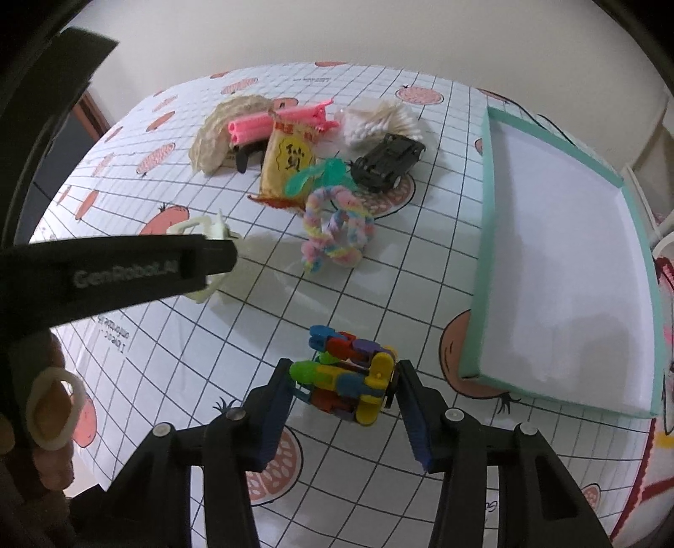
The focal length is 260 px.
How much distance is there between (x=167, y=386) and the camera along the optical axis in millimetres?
151

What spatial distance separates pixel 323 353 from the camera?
0.11 metres

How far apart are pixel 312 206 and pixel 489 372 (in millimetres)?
152

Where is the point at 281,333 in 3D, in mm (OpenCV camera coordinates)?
(-38, 22, 159)

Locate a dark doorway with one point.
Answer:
(54, 156)

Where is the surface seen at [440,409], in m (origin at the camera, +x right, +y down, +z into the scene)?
(0.034, 0.038, 0.078)

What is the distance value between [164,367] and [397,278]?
7.11 inches

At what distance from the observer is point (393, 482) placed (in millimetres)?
122

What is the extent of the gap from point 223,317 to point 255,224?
0.08 m

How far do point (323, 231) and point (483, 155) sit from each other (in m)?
0.18

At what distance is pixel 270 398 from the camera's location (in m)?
0.09

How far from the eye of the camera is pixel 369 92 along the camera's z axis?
0.27 m

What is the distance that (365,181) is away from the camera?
0.17 m

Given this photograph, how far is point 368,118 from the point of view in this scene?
20.0 cm

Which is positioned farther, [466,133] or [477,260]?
[466,133]

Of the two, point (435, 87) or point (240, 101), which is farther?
point (435, 87)

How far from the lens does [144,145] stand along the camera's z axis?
0.30m

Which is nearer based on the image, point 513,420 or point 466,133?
point 513,420
